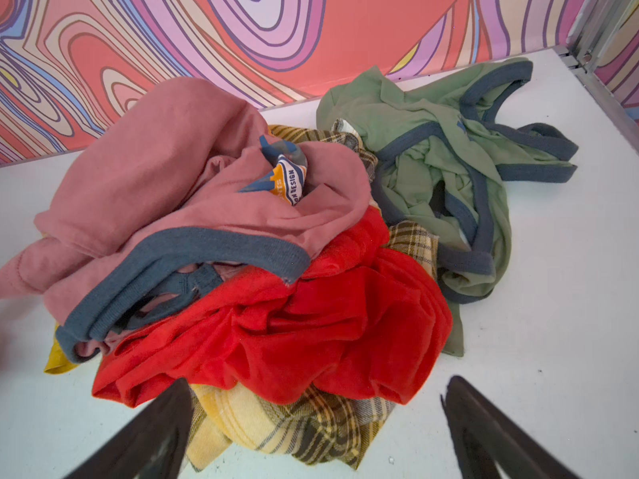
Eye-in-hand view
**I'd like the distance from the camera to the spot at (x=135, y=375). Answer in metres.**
That's 0.184 metres.

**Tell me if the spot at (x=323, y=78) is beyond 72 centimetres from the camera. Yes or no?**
no

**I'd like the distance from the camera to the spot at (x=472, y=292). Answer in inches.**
It's roughly 9.4 inches from the lens.

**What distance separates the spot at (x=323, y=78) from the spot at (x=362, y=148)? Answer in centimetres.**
roughly 21.3 centimetres

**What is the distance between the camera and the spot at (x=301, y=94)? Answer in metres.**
Maybe 0.484 metres.

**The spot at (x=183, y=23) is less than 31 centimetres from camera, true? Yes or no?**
no

